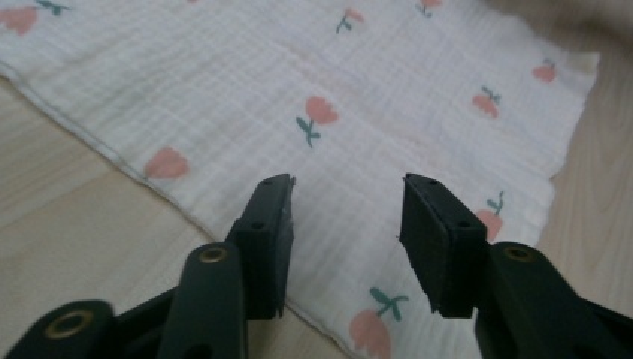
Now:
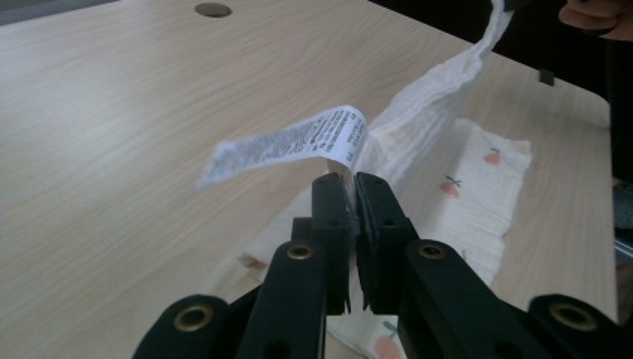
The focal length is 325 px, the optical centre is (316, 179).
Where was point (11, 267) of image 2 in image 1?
out of view
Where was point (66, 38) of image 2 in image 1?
out of view
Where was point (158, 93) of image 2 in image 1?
out of view
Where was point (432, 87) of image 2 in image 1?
out of view
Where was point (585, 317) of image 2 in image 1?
on the gripper
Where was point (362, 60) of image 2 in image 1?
out of view
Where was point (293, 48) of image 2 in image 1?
out of view
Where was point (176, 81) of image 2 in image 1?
out of view
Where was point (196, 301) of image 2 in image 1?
on the gripper
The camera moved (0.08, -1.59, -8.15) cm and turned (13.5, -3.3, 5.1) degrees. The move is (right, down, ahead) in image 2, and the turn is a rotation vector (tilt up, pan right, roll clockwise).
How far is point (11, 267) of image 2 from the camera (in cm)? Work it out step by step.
In image 1: out of view, so can't triangulate
Estimated depth ~ 18.4 cm
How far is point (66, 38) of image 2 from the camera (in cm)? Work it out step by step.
In image 1: out of view, so can't triangulate
Estimated depth ~ 34.2 cm
